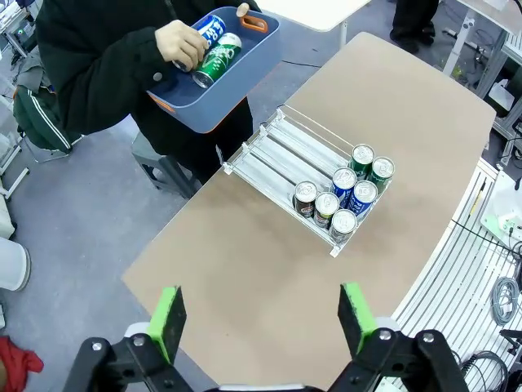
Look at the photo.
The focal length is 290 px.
required jaw opening for the black can @ (305, 195): 45 mm
distance from camera to the black can @ (305, 195): 621 mm
the blue bin @ (200, 108) distance to camera: 489 mm
